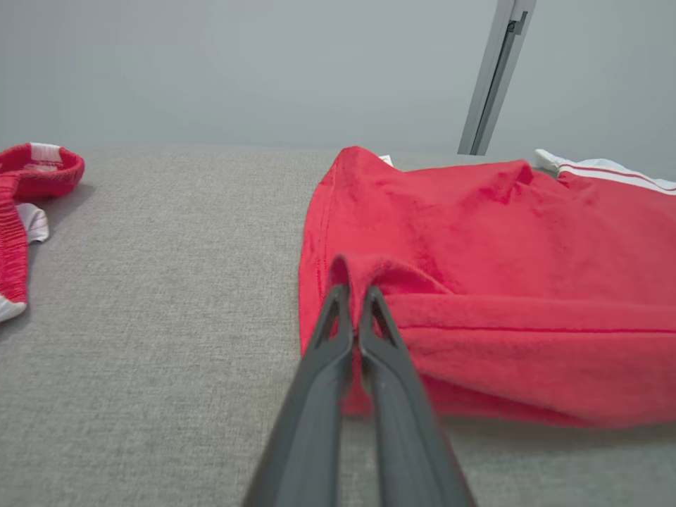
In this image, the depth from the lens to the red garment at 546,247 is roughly 0.237 m.
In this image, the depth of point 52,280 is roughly 0.205 m.
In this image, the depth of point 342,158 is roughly 0.312 m.
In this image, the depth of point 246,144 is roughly 0.684 m.
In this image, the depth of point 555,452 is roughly 0.136 m.
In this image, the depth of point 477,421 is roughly 0.145 m.
